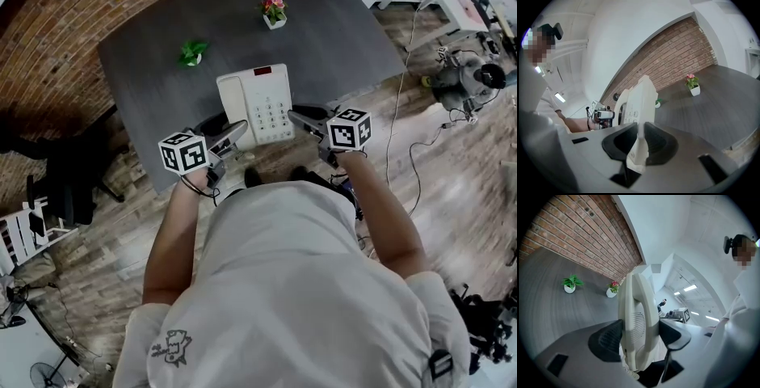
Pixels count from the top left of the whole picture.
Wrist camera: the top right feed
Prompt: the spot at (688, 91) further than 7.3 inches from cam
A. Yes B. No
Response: A. Yes

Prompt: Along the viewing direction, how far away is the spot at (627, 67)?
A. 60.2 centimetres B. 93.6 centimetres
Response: B. 93.6 centimetres

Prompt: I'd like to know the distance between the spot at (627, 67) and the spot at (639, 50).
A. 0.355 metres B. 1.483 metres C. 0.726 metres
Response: A. 0.355 metres

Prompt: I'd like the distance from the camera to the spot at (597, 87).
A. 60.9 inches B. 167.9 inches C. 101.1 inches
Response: A. 60.9 inches

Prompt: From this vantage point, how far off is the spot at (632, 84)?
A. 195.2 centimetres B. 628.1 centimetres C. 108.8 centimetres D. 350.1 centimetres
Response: C. 108.8 centimetres

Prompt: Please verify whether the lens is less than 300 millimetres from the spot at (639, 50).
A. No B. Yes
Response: A. No

